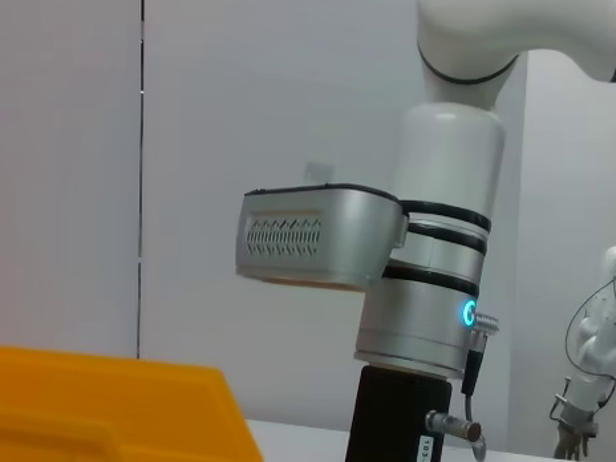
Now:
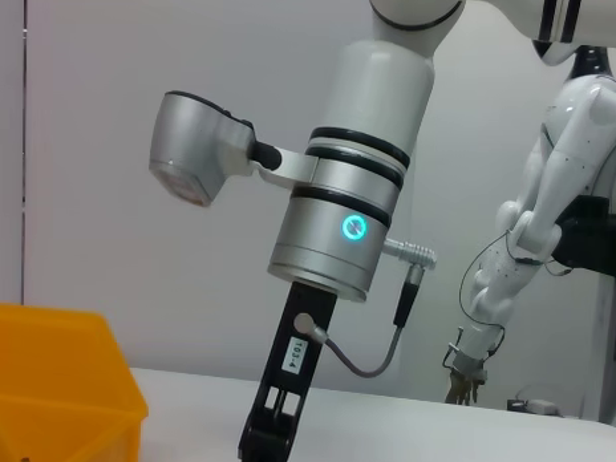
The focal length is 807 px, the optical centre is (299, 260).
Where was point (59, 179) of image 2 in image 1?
[172, 238]
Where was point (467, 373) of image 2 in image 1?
[577, 426]
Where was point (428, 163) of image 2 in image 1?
[527, 210]
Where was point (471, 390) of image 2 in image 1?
[581, 444]
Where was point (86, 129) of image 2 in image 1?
[198, 190]
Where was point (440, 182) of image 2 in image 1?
[540, 228]
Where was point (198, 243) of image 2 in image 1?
[303, 297]
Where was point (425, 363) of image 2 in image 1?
[530, 414]
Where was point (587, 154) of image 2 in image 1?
out of view
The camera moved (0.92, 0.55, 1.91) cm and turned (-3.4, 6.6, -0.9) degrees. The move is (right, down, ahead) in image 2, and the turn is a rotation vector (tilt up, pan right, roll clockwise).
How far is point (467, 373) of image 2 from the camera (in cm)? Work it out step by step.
In image 1: (577, 426)
Lens distortion: small
With the camera's turn undone = (577, 426) rotated by (3.4, -6.6, 0.9) degrees = (472, 376)
Parallax in x = 472 − 467 = 5 px, too small to triangulate
Depth ≈ 207.0 cm
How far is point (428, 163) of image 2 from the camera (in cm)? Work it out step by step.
In image 1: (527, 210)
Lens distortion: small
With the camera's turn undone = (527, 210) rotated by (3.4, -6.6, 0.9) degrees = (431, 166)
Parallax in x = 431 − 428 = 3 px, too small to triangulate
Depth ≈ 236.5 cm
